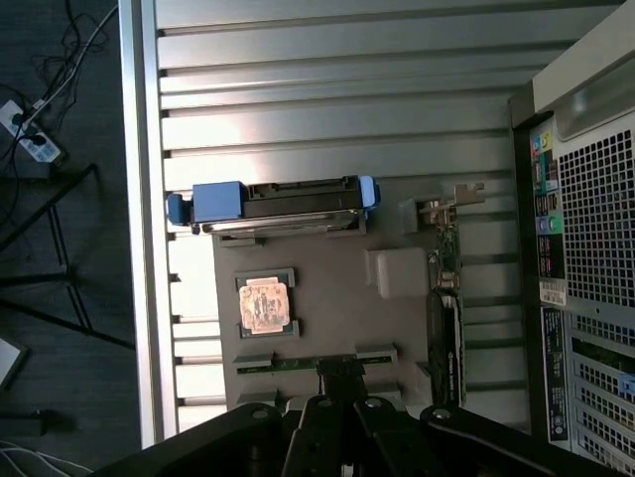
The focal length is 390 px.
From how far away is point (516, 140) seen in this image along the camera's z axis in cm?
34.7

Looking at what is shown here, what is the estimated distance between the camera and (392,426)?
92 mm

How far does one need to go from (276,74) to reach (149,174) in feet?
0.516

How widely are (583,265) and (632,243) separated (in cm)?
4.9

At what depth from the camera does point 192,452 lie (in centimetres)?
8.2

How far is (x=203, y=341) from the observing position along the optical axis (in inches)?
14.67

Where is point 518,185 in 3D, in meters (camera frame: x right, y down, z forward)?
(0.181, -0.052, 0.347)

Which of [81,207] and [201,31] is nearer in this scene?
[201,31]

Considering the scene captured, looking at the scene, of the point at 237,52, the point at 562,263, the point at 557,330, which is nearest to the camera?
the point at 562,263

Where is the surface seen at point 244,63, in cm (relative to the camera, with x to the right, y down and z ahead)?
(-6.9, -17.4, 37.5)

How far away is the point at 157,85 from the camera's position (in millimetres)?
377

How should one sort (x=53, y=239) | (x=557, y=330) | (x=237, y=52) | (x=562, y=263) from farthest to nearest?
(x=53, y=239) → (x=237, y=52) → (x=557, y=330) → (x=562, y=263)

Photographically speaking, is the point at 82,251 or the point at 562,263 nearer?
the point at 562,263

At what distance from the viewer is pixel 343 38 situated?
0.372 metres

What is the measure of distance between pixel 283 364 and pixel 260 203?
7.37 inches

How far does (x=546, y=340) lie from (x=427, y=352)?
105 mm

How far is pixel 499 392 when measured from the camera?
362 mm

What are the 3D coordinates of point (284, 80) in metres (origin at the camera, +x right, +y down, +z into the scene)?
(-0.031, -0.156, 0.374)

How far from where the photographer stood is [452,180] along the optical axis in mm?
367

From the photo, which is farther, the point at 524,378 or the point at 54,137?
the point at 54,137

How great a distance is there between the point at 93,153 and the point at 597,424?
136.0cm

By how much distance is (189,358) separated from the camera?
375 mm

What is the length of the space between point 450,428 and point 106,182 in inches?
52.43
